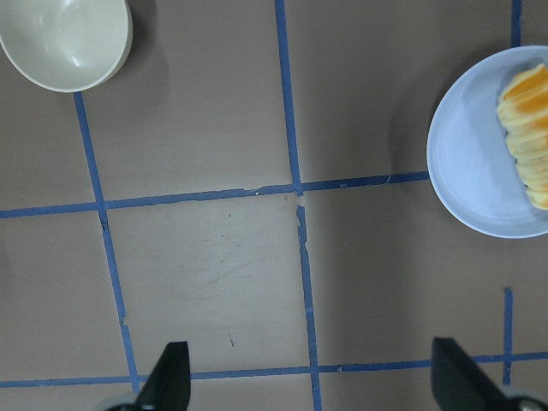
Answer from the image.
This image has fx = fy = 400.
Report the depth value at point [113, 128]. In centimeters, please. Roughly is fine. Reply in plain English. The camera is separated from point [113, 128] by 46 cm.
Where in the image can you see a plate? [470, 163]
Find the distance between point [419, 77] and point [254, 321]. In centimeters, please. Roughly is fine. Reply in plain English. The distance of point [419, 77] from point [254, 321] is about 35 cm.
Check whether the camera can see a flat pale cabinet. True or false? False
